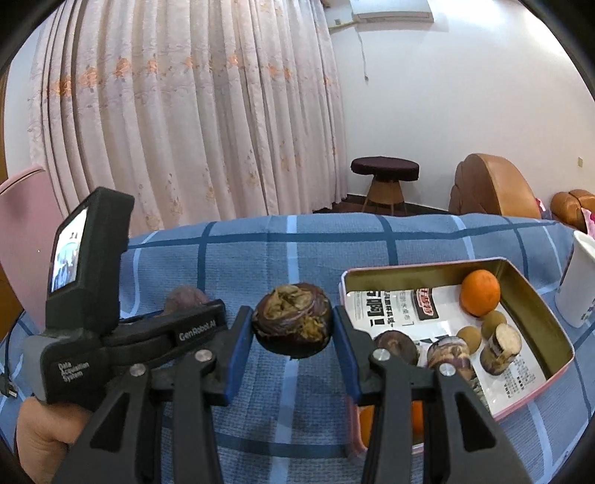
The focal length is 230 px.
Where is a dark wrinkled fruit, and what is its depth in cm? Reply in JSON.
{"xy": [292, 319], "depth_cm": 10.1}
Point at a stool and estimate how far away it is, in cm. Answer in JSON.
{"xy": [387, 170], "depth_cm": 164.2}
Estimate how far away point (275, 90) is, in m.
1.242
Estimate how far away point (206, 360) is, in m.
0.071
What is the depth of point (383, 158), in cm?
191.3
